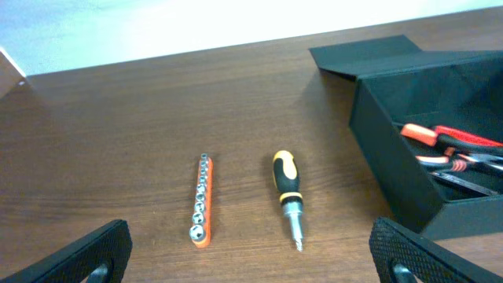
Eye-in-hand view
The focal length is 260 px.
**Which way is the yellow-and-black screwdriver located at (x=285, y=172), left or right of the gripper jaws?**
right

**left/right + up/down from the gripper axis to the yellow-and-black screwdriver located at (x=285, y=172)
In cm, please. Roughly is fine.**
4 to the right / 9 down

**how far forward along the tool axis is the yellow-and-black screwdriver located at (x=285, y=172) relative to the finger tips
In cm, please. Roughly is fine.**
18

